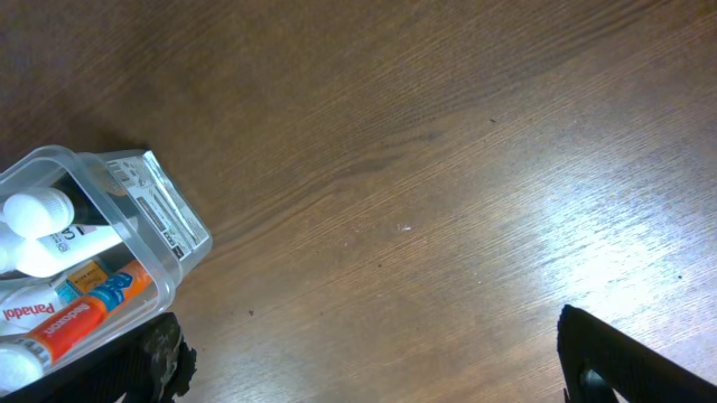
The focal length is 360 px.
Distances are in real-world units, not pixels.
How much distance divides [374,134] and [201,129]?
153 mm

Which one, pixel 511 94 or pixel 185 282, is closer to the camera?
pixel 511 94

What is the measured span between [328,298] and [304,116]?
6.84 inches

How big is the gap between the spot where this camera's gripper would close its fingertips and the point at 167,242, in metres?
0.228

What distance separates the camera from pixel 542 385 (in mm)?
363

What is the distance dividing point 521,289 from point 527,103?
168 mm

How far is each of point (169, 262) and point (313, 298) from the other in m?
0.142

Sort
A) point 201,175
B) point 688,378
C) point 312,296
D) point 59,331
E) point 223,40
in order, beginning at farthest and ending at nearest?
1. point 312,296
2. point 201,175
3. point 223,40
4. point 59,331
5. point 688,378

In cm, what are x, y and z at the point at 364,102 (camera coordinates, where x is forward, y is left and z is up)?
(30.4, -0.8, 8.2)

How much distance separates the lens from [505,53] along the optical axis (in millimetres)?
286

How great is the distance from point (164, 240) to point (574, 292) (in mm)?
356

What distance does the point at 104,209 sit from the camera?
0.237 m

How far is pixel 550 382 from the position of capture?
1.185ft

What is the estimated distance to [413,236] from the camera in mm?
332

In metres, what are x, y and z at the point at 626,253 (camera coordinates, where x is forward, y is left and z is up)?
(0.320, -0.241, -0.048)

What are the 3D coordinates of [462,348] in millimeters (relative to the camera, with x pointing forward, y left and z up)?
(359, -106, -147)

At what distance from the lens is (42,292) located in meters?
0.340

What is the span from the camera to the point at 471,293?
342mm

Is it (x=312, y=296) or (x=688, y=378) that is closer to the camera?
(x=688, y=378)

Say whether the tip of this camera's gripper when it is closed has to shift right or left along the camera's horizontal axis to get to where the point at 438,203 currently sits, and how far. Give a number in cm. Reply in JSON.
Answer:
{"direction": "right", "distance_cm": 7.4}

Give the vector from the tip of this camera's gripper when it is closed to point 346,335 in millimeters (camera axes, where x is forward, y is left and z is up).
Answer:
(270, 8, -101)

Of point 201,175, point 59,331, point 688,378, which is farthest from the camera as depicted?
point 201,175

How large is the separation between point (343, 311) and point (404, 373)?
0.306 ft

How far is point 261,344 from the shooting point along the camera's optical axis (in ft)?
1.232

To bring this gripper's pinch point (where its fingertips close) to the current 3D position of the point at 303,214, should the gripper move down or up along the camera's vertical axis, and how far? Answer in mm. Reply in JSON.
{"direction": "up", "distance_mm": 22}

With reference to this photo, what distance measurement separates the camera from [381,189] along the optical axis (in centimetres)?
32.3

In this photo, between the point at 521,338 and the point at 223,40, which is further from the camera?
the point at 521,338
